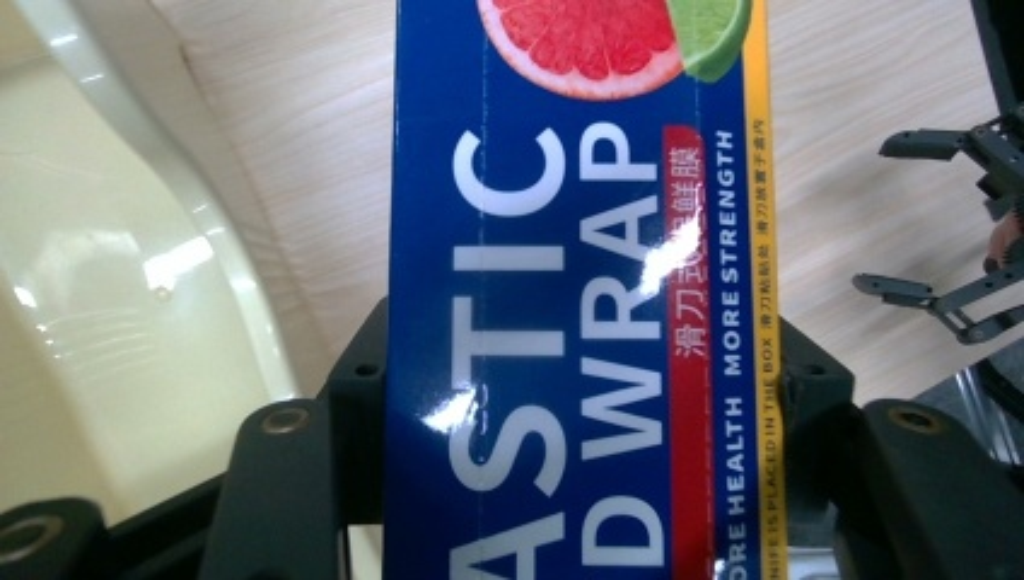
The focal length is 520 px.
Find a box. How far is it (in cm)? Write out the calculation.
Location: (585, 426)
Endpoints: (390, 290), (774, 290)
Apparent span = 774 - 390 = 384 px
True span ~ 5.4 cm
Distance from the camera = focal length * true span / apparent span = 520 * 5.4 / 384 = 7.3 cm
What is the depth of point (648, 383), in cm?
7.1
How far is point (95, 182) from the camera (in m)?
0.29
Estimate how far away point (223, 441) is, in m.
0.31
